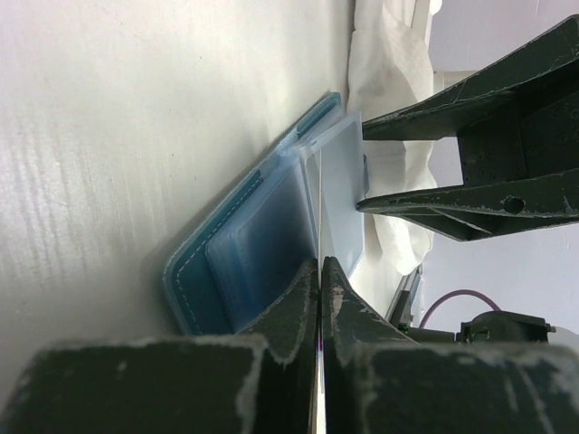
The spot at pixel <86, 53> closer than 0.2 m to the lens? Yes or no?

yes

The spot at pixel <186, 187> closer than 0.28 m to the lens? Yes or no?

yes

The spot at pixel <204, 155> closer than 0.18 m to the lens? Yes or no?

yes

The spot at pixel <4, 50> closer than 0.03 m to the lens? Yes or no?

no

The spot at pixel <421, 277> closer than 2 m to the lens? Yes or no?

yes

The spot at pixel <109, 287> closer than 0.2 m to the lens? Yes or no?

yes

